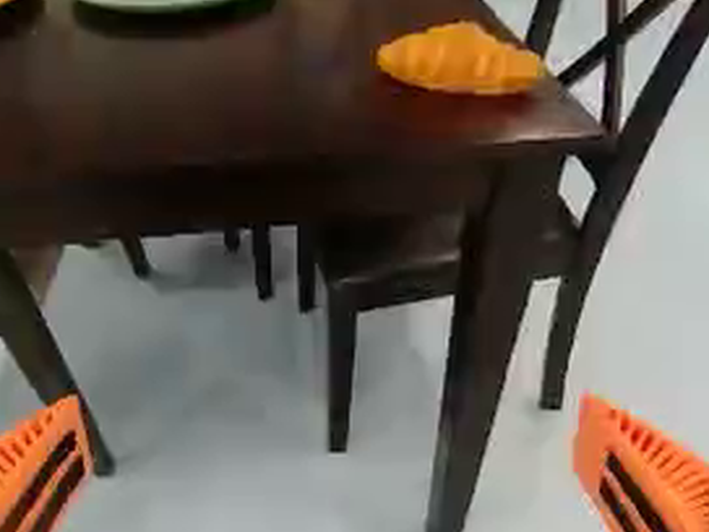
- How far into the scene is the tabletop located at (100,121), counting from the camera?
- 49.6 cm.
- How far does the camera sit from point (590,418)?
- 17.9 cm.
- How far from the camera would you say point (142,136) is?
- 48.0 cm.
- Out of point (126,395) and point (56,29), which is closer in?
- Point (56,29).
